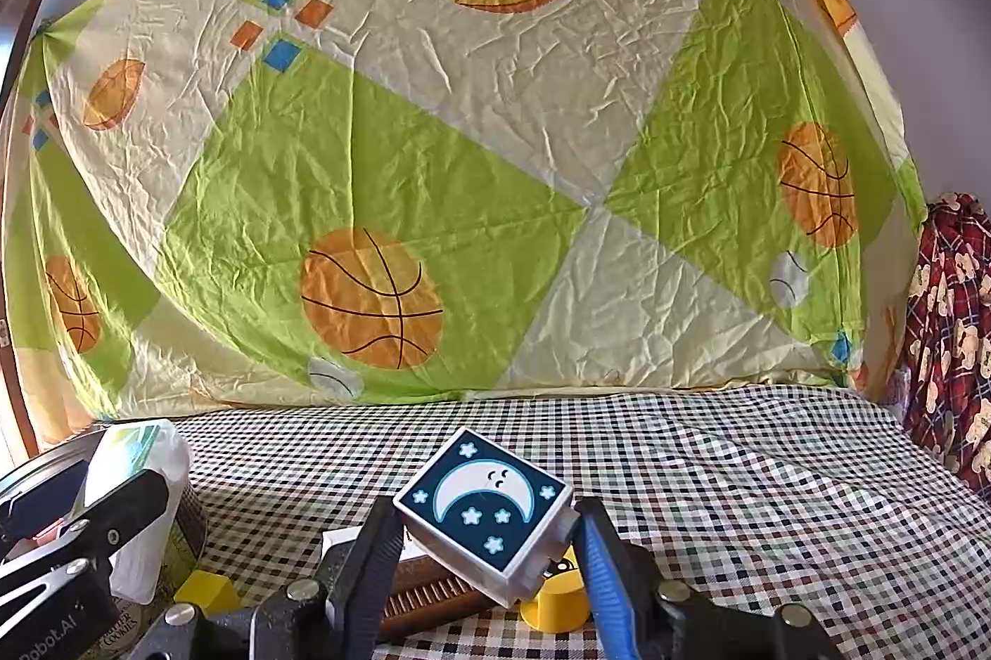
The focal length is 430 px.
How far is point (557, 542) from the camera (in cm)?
10.5
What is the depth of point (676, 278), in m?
0.416
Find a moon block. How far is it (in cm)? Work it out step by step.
Pixel: (484, 512)
Edges: (419, 470), (558, 558)
Span in the image = √((558 - 419)² + (558 - 470)²) = 165 px
Real span ≈ 4.3 cm
Depth = focal length · real span / span in the image = 430 · 4.3 / 165 = 11.2 cm
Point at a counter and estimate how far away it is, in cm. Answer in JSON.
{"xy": [762, 544], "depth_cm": 22.3}
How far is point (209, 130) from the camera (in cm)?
35.5
